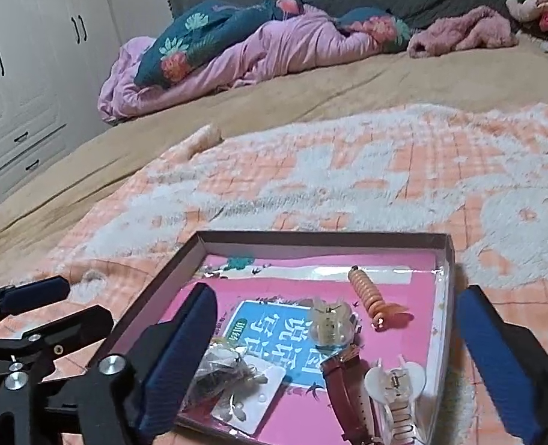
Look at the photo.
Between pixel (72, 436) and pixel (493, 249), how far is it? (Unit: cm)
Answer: 46.8
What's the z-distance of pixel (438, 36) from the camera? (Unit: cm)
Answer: 115.7
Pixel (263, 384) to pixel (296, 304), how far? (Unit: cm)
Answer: 9.7
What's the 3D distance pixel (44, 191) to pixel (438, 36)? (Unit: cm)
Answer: 152.1
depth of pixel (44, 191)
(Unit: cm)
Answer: 107.7
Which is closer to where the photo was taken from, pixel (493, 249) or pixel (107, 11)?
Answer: pixel (493, 249)
